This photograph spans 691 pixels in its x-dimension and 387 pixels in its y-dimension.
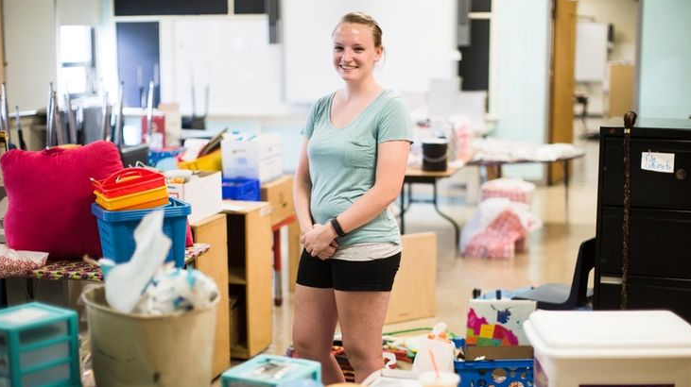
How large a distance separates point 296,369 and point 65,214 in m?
1.52

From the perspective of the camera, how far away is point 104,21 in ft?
32.3

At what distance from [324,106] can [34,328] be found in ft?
4.15

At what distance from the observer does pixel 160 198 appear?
300cm

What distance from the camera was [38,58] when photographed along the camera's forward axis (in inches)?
295

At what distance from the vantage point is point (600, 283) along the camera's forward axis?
336 cm

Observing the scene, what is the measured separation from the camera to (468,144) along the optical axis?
7053 mm

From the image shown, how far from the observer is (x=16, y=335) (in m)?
1.83

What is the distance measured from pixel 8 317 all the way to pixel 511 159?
5.65 m

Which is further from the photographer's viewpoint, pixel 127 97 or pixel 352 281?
pixel 127 97

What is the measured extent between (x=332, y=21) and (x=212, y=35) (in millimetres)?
1323

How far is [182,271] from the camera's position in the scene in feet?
6.18

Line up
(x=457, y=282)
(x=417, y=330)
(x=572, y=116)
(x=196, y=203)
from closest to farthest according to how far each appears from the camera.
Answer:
(x=196, y=203) → (x=417, y=330) → (x=457, y=282) → (x=572, y=116)

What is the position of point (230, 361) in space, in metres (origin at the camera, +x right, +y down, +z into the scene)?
(-0.54, 0.79, 4.27)

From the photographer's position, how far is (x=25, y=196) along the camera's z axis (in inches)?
126

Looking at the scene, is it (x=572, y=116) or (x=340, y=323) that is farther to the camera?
(x=572, y=116)

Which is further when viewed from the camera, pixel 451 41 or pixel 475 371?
pixel 451 41

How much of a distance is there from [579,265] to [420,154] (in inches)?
123

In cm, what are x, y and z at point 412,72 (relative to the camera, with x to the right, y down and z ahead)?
(67, -122, 916)

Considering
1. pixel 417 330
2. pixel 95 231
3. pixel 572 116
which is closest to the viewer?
pixel 95 231

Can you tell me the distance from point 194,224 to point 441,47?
569 cm

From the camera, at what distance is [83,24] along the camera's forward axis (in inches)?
356

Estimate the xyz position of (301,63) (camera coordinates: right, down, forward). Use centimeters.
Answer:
(-46, -134, 945)
